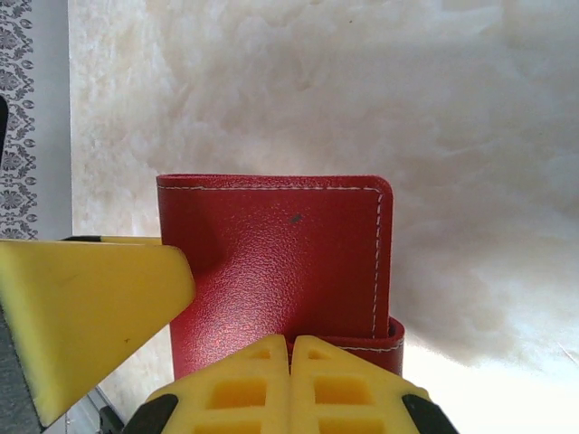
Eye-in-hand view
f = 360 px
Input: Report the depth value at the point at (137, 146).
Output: About 36.4 centimeters.
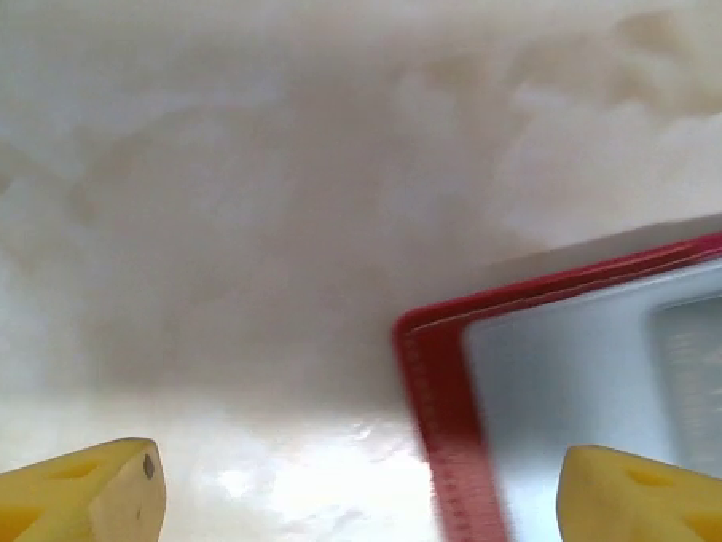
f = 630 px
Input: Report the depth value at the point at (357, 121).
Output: About 11.9 centimeters.
